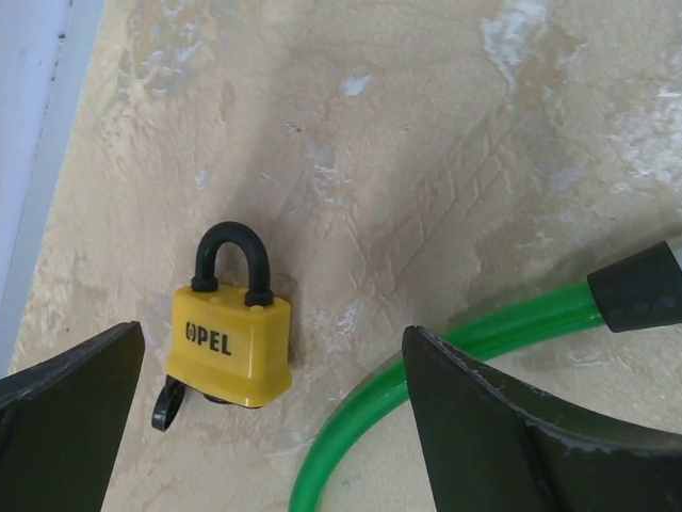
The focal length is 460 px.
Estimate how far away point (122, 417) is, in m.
0.13
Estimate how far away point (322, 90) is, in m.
0.15
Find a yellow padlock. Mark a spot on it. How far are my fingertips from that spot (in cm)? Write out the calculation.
Where the fingertips would meet: pixel (271, 335), depth ≈ 14.8 cm
Yellow padlock: pixel (227, 362), depth ≈ 16.5 cm
Ahead = object depth - fingertip depth = 16.5 - 14.8 = 1.7 cm
Right of the fingertips ≈ -1.7 cm
Down from the fingertips ≈ 1.2 cm
Distance = sqrt(ahead^2 + right^2 + down^2) = sqrt(1.7^2 + (-1.7)^2 + 1.2^2) = 2.7 cm
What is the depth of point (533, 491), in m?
0.07
